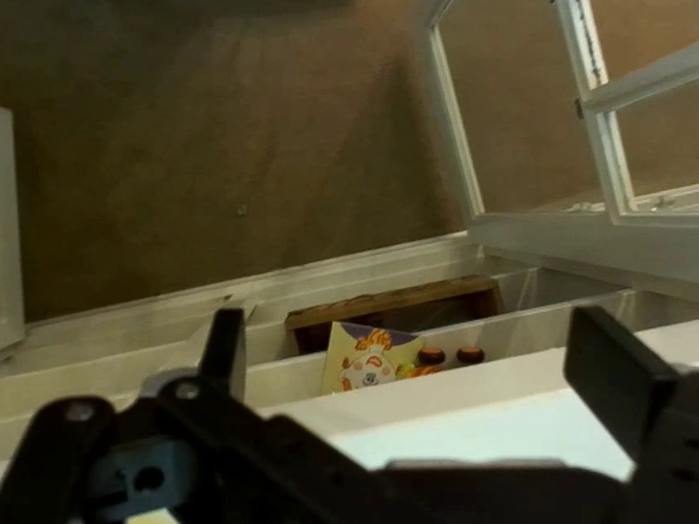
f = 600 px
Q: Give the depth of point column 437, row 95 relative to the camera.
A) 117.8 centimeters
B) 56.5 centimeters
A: A
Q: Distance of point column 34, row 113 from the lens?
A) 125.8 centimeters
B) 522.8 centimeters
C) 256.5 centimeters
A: A
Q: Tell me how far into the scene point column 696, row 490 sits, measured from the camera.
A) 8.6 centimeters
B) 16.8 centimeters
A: A
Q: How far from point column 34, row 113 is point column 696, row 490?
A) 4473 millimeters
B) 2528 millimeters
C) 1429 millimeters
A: C
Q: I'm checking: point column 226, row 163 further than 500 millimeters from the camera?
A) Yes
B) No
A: A
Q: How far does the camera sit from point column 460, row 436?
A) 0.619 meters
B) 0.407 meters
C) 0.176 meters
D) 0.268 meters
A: D
